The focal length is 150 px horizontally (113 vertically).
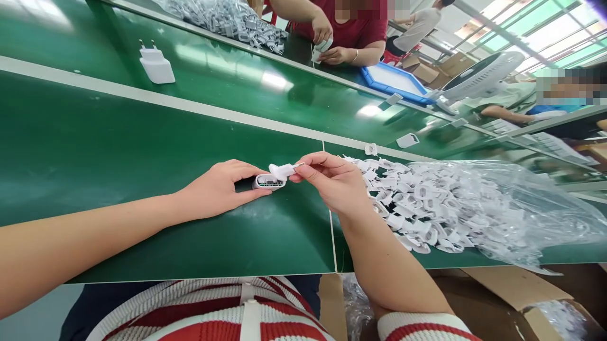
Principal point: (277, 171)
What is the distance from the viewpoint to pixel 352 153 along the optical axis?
419mm

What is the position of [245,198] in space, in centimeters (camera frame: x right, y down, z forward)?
(-4.6, 5.2, 21.9)

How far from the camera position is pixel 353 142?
1.389 ft

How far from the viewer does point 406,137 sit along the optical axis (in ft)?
1.60

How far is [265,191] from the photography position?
0.798ft

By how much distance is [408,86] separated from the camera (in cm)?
79.1

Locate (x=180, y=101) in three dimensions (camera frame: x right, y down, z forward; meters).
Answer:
(-0.195, -0.187, 0.303)

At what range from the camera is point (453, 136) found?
5.034 feet

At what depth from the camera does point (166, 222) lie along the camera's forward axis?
178mm

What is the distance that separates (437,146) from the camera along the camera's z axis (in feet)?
5.33

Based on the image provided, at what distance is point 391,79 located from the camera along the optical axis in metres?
0.75

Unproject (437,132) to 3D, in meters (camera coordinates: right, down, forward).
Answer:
(1.565, -0.510, 1.474)
